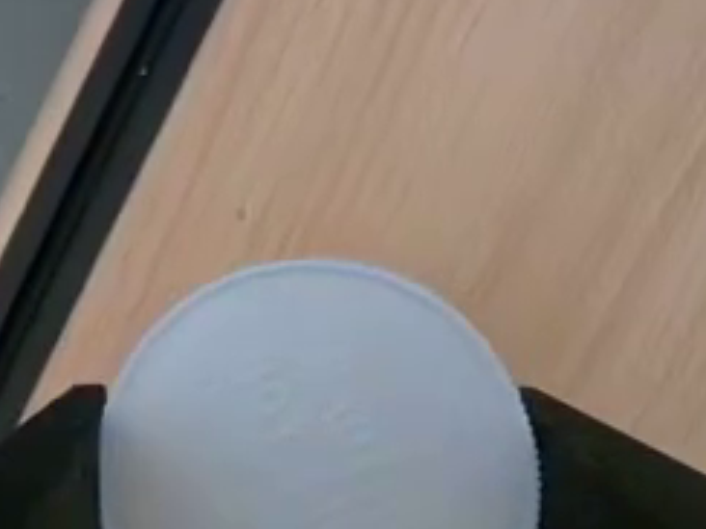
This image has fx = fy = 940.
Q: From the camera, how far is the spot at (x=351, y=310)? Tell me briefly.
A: The spot at (x=351, y=310) appears at a camera distance of 9.0 centimeters.
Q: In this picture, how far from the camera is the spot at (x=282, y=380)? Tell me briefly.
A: The distance from the camera to the spot at (x=282, y=380) is 8.8 centimeters.
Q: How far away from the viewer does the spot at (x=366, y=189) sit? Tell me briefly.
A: The spot at (x=366, y=189) has a depth from the camera of 15.6 centimeters.
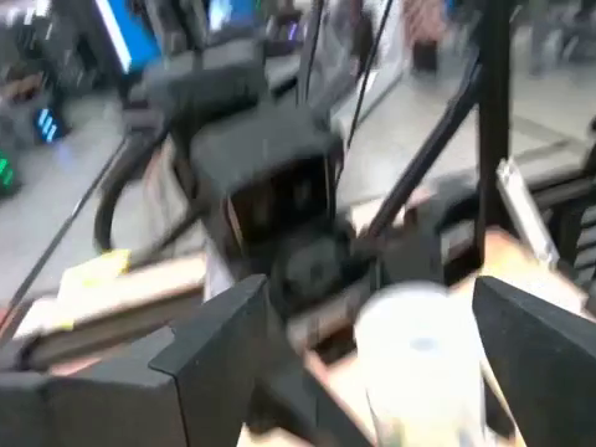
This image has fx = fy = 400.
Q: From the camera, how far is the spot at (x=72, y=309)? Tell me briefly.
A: The spot at (x=72, y=309) appears at a camera distance of 64.7 centimeters.
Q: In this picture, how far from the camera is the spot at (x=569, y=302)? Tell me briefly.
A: The distance from the camera to the spot at (x=569, y=302) is 43.4 centimeters.
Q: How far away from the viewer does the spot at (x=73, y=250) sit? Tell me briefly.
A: The spot at (x=73, y=250) has a depth from the camera of 281.2 centimeters.
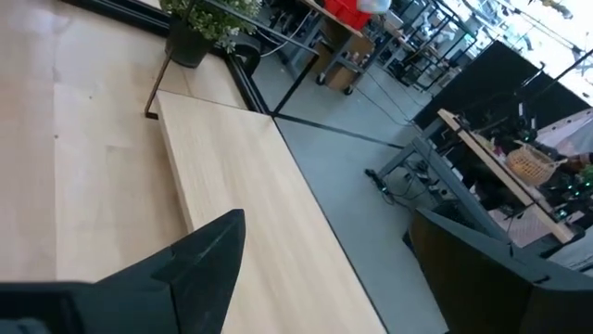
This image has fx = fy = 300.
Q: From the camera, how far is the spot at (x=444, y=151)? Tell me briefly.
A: The spot at (x=444, y=151) appears at a camera distance of 272.7 centimeters.
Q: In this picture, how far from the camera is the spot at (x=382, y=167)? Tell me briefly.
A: The distance from the camera to the spot at (x=382, y=167) is 299.7 centimeters.
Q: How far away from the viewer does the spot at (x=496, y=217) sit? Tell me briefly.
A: The spot at (x=496, y=217) has a depth from the camera of 239.0 centimeters.
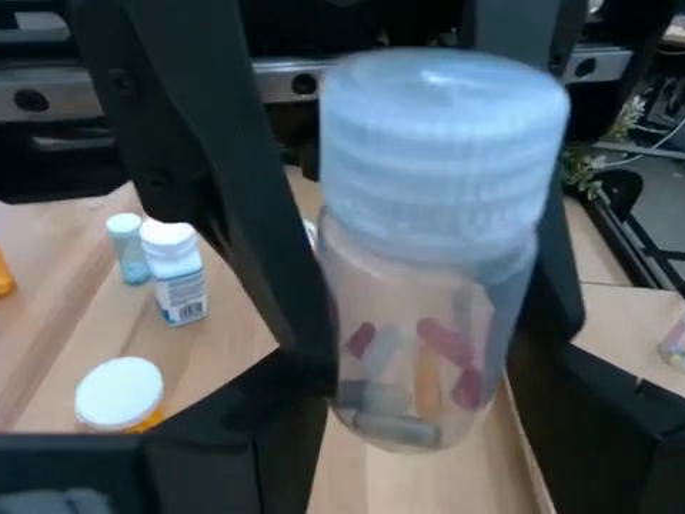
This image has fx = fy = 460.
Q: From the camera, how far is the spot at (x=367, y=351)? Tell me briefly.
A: The spot at (x=367, y=351) appears at a camera distance of 7.2 centimeters.
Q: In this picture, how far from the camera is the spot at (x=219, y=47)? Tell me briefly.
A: The distance from the camera to the spot at (x=219, y=47) is 8.5 centimeters.
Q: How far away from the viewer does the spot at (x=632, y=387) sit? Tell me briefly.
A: The spot at (x=632, y=387) has a depth from the camera of 6.7 centimeters.
